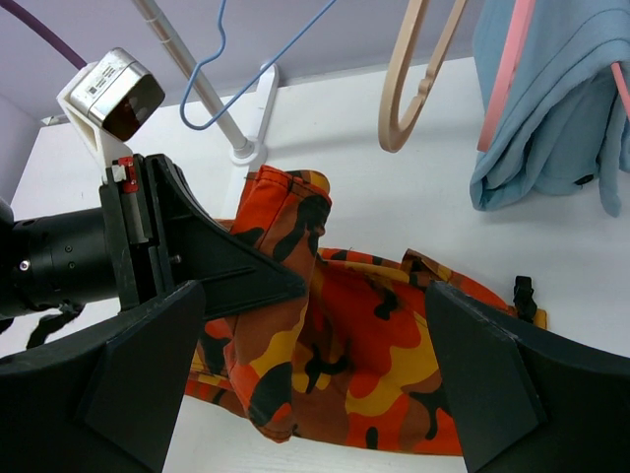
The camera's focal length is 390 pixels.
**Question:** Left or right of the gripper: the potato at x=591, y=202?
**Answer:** potato not found

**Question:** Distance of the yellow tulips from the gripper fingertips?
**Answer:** not in view

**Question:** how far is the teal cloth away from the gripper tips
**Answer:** approx. 31.7 cm

